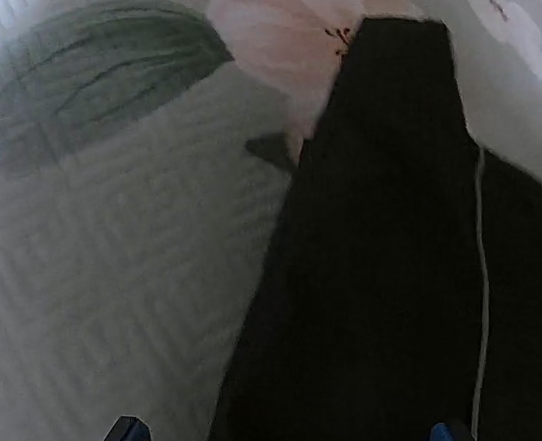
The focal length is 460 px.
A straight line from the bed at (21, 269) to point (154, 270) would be 58 mm long.
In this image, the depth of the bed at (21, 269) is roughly 167 mm.
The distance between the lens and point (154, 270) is 192 mm.
